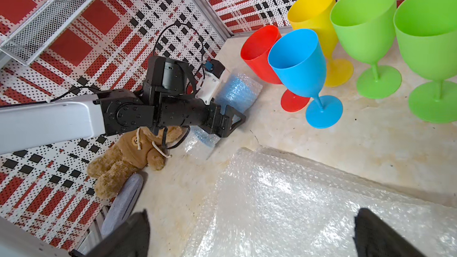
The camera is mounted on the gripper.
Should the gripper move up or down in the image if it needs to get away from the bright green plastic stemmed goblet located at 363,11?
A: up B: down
B: down
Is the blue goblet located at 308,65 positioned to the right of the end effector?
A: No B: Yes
B: Yes
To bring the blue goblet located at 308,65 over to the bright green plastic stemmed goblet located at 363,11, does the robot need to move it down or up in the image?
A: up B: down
A: up
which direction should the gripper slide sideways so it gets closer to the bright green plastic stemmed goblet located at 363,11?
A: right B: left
A: right
